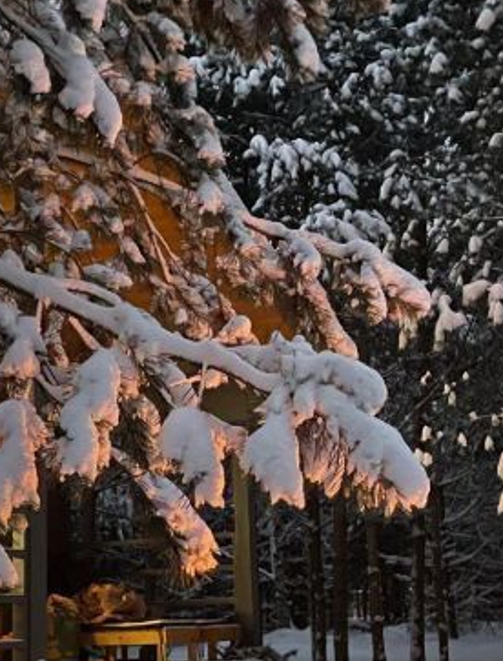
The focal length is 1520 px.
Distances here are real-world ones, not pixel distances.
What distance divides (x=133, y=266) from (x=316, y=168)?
11.2 m

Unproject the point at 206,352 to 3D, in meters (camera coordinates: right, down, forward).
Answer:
(-0.17, 0.08, 5.84)

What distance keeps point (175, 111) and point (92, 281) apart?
0.88m

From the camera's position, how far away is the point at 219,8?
545 centimetres

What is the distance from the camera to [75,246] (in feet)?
22.9

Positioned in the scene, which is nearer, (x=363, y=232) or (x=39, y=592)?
(x=39, y=592)

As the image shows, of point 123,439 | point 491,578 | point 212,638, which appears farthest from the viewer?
point 491,578

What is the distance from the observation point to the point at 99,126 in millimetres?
5621

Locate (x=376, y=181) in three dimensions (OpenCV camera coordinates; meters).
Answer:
(1.60, -1.92, 19.53)

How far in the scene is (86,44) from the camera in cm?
622

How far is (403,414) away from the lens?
22.7 metres

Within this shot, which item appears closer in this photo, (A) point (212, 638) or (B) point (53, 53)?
(B) point (53, 53)

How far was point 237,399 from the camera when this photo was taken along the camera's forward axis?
1359 centimetres

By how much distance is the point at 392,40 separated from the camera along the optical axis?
19452 millimetres

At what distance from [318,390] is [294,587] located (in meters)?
26.0

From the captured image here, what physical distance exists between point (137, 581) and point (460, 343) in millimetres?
8512

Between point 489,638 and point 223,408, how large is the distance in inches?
686

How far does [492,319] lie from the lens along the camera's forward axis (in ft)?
49.9

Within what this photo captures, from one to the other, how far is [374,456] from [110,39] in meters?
2.40

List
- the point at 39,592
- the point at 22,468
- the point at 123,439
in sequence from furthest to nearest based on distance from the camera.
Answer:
the point at 39,592
the point at 123,439
the point at 22,468

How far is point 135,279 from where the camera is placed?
7.92 meters

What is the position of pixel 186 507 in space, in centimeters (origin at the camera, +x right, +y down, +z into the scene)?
(-25, 68, 596)

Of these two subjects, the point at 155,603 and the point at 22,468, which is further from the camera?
the point at 155,603
